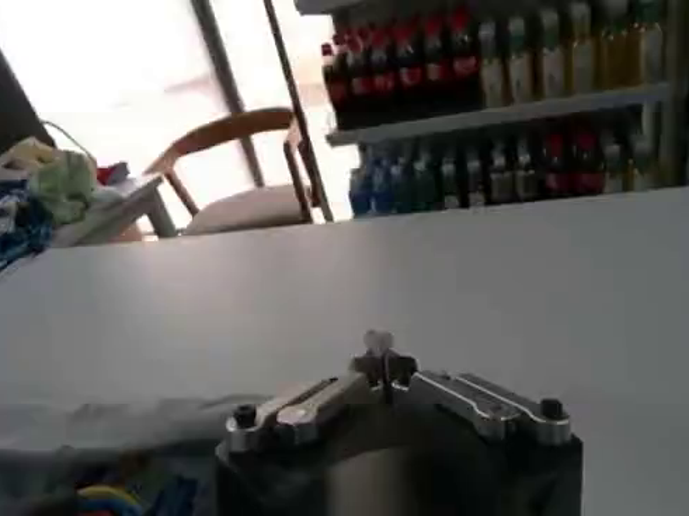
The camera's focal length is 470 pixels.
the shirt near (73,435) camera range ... 0.40 m
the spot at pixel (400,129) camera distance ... 1.30 m
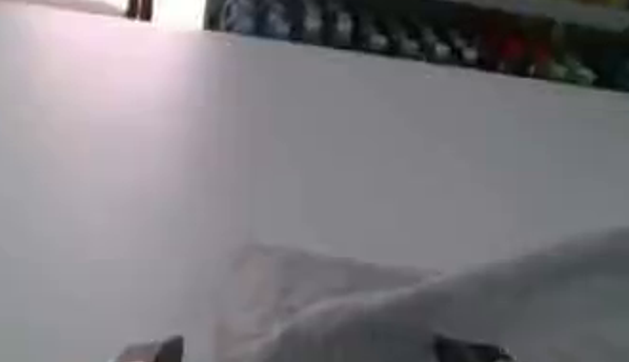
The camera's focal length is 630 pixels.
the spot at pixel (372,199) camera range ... 0.39 m
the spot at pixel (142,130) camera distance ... 0.40 m
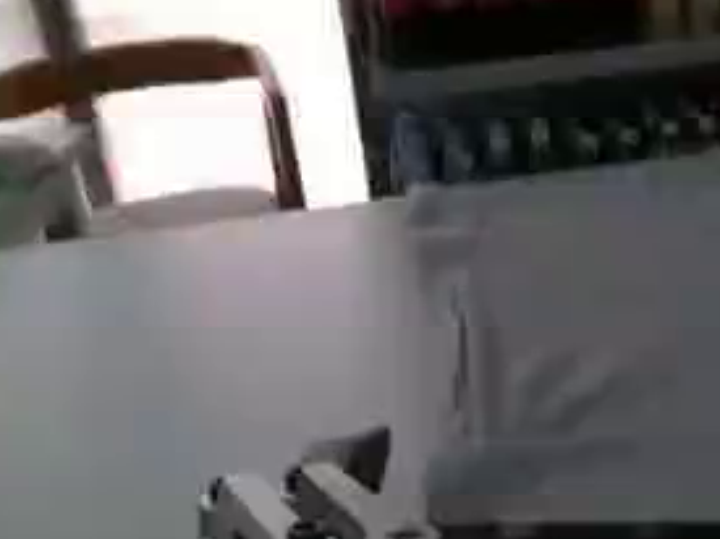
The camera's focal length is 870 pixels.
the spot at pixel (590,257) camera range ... 0.54 m
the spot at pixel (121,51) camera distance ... 1.78 m
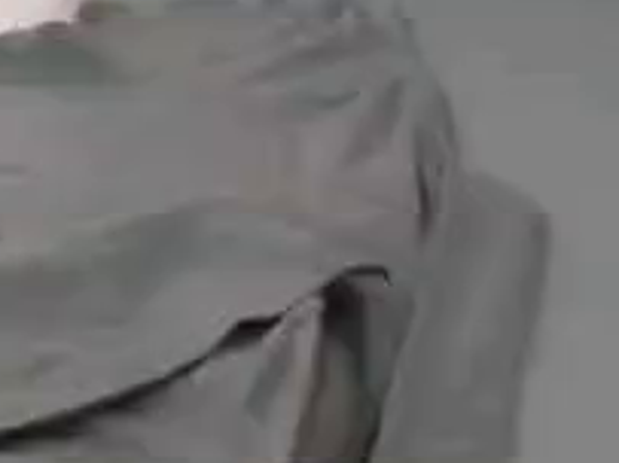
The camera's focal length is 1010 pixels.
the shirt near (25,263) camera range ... 0.34 m
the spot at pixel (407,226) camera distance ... 0.38 m
